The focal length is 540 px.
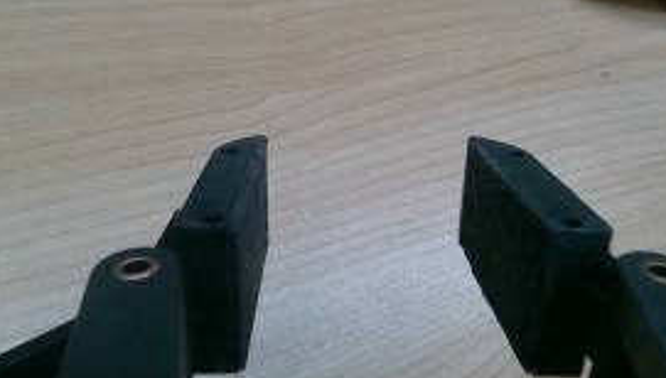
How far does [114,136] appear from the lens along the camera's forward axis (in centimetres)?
17.7

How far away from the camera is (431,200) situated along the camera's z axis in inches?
7.07

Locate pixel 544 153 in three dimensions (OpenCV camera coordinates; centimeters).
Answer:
(7.9, -1.4, 20.3)

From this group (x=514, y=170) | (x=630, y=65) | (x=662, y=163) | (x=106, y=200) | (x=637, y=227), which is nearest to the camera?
(x=514, y=170)

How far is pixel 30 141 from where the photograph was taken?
6.71 inches

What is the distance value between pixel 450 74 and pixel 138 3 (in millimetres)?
140

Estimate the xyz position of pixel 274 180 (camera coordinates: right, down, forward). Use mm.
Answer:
(-20, -3, 175)

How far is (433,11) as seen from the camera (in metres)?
0.258

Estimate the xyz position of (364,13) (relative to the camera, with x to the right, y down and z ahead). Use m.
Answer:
(0.015, -0.083, 0.248)

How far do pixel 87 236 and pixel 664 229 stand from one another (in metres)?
0.187

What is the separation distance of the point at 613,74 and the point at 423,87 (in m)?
0.095

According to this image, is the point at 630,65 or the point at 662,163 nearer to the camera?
the point at 662,163

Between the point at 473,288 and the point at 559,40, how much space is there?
0.156 meters

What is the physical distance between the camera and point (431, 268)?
162mm

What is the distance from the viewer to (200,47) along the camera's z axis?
21.4 cm

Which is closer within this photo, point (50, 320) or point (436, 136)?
point (50, 320)

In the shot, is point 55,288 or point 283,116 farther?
point 283,116

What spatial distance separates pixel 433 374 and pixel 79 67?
0.163 m

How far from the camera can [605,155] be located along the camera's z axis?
0.207 m

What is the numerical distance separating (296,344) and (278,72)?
4.42 inches

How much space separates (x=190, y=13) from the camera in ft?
0.750

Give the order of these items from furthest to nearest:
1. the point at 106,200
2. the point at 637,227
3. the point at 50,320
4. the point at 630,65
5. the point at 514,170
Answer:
1. the point at 630,65
2. the point at 637,227
3. the point at 106,200
4. the point at 50,320
5. the point at 514,170

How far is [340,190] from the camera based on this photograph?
177 millimetres
